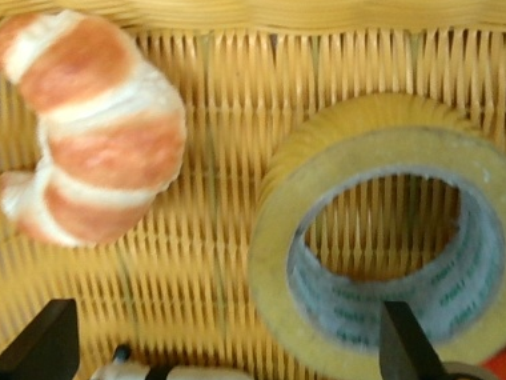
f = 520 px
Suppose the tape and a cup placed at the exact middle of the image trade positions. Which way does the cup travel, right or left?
right
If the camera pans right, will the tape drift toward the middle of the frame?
yes
